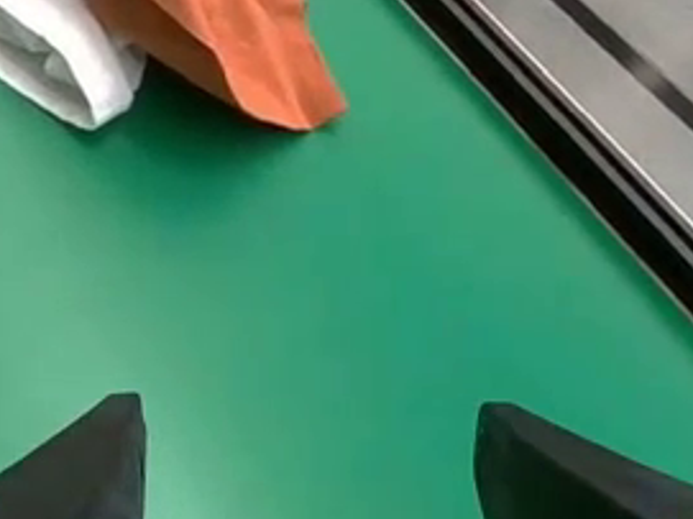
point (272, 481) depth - 0.323 m
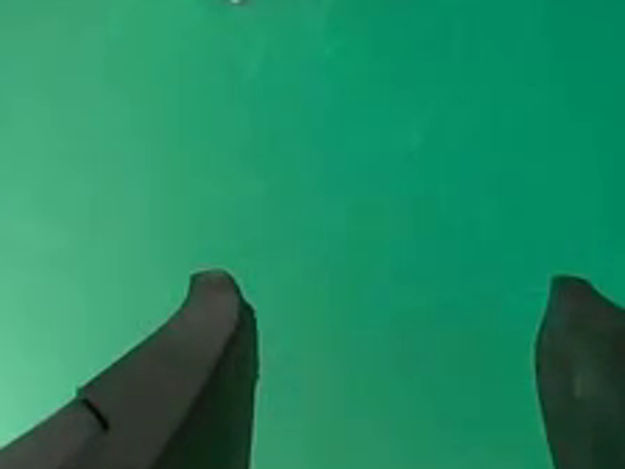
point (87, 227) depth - 0.383 m
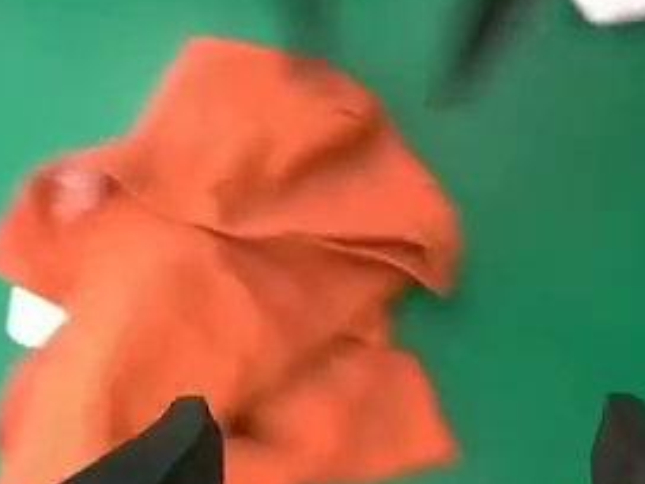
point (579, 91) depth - 0.454 m
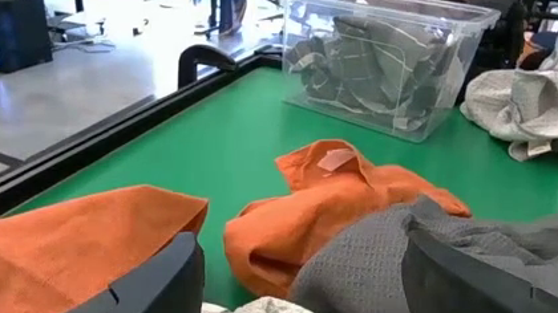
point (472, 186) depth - 0.530 m
